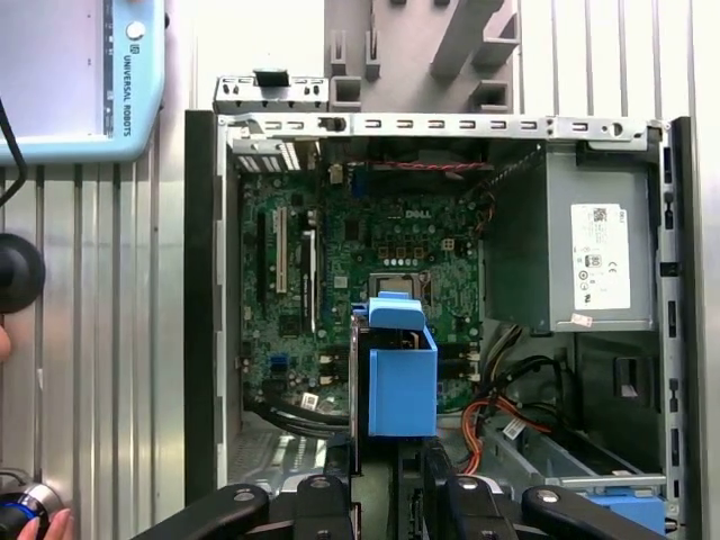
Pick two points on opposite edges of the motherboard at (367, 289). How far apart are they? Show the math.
Actual span ≈ 24.4 cm
Endpoints: (243, 289), (479, 289)
Span in the image = 479 - 243 = 236 px
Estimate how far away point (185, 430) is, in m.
0.293
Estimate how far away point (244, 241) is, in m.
0.453
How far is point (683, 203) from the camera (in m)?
0.317
